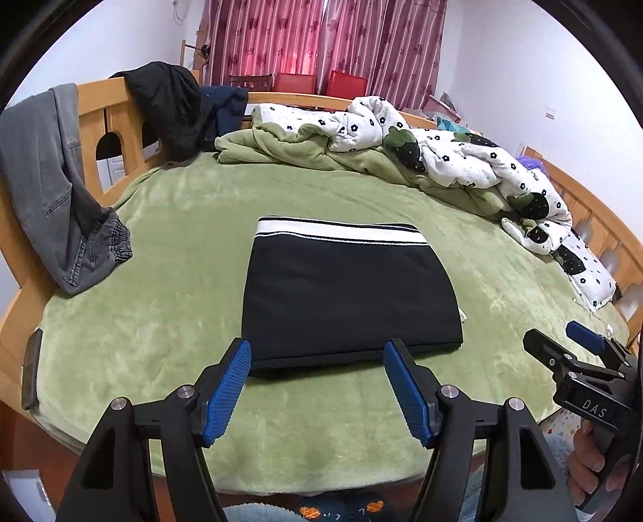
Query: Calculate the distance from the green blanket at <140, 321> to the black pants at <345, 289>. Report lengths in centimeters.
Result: Somewhere around 31.0 cm.
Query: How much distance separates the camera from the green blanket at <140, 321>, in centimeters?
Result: 29.2 cm, roughly.
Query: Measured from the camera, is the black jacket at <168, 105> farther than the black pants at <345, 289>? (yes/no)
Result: yes
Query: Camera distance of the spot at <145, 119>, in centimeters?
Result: Maybe 53.6 cm.
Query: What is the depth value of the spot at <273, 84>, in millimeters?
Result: It's 1718 mm away.
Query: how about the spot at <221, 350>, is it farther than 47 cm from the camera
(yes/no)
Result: no
